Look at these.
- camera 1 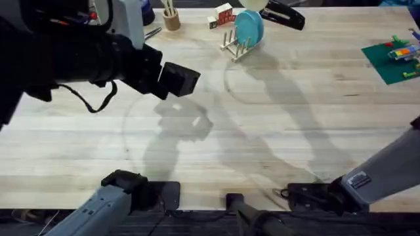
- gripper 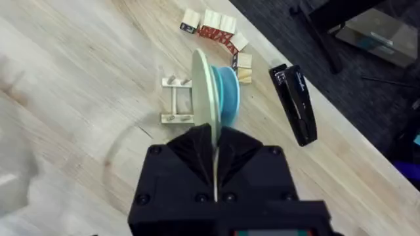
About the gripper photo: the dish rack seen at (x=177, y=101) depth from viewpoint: 46 centimeters.
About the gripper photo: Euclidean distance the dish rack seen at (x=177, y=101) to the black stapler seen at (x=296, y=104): 24 centimeters.
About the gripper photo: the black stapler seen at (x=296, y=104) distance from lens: 50 centimeters.
